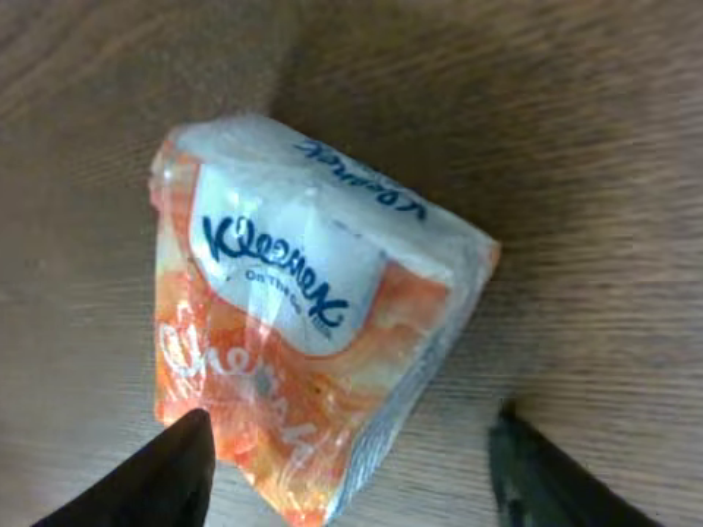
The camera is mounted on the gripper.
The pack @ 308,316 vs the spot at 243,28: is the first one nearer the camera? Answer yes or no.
yes

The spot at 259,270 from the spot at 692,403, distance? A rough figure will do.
Best guess: 73 mm.

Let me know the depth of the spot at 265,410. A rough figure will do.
It's about 81 mm away.

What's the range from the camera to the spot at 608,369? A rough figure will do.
It's 82 mm away.

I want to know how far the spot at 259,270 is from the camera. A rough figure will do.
Somewhere near 68 mm.

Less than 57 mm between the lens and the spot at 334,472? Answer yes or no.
no

